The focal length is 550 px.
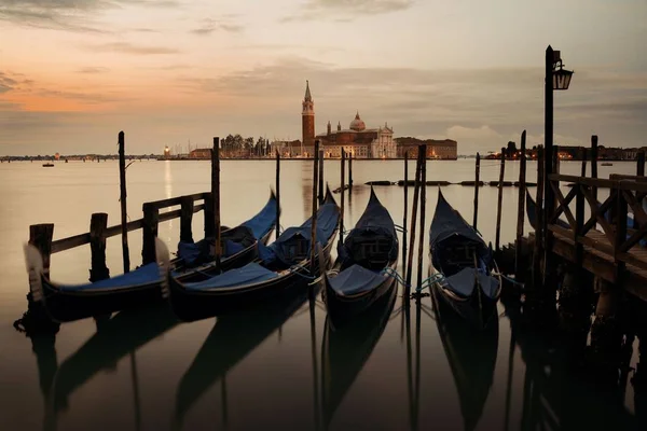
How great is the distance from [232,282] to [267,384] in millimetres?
1616

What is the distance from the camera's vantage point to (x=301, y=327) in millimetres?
6965

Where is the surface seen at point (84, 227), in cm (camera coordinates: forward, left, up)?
(1817, 783, -41)

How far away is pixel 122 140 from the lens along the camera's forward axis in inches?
329

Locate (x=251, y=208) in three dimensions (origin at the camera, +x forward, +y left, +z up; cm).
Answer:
(2458, 318, 31)

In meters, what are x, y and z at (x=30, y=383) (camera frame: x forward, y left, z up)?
(5.31, 2.81, -1.61)

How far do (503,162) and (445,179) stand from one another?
124ft

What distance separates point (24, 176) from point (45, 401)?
188 feet

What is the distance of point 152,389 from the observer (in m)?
5.17

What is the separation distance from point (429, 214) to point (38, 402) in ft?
54.8

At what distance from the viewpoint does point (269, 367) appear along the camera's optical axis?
5.71m

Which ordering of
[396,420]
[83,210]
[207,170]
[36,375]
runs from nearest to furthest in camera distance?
[396,420] < [36,375] < [83,210] < [207,170]

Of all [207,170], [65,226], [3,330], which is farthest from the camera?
[207,170]

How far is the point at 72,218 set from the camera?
20.5 m

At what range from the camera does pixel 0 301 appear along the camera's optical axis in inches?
314

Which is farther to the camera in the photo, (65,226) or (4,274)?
(65,226)

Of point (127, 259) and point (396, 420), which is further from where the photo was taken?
point (127, 259)

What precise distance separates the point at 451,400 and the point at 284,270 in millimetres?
3472

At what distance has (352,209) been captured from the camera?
22.2 m

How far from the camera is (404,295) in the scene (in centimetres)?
785

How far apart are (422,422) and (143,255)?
17.8 ft

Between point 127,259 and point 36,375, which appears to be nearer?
point 36,375

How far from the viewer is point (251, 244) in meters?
9.73
